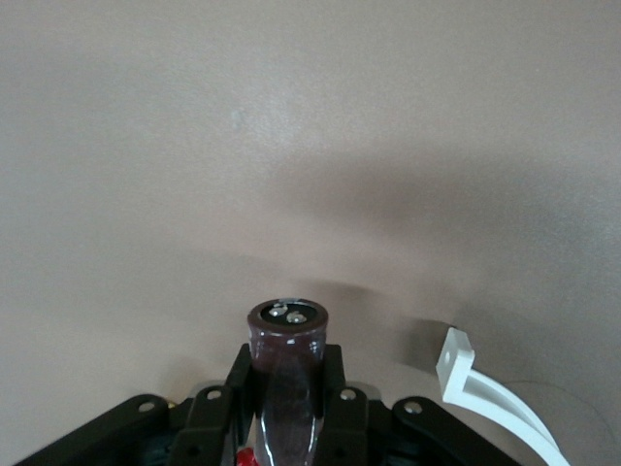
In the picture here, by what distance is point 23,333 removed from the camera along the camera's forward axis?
0.731 ft

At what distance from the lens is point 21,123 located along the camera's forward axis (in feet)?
0.64

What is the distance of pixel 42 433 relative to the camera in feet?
0.77

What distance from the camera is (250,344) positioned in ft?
0.45

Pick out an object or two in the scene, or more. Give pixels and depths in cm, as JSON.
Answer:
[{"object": "dark maroon capacitor", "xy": [289, 335], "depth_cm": 12.8}]

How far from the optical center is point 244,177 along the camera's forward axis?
0.18 m

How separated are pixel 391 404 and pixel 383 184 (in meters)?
0.11

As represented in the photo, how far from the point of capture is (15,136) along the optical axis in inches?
7.80

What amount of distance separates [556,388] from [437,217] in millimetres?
102

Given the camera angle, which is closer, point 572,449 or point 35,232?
point 572,449

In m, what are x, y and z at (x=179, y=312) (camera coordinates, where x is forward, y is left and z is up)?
(0.203, 0.072, -0.041)

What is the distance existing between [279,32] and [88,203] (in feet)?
0.43

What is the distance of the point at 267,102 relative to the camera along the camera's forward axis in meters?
0.17

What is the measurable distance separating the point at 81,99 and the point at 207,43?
73 mm

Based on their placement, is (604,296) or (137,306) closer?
(604,296)

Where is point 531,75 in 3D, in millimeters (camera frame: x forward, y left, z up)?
(156, -91, 68)

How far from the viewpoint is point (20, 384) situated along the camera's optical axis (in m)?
0.23

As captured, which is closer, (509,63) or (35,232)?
(509,63)
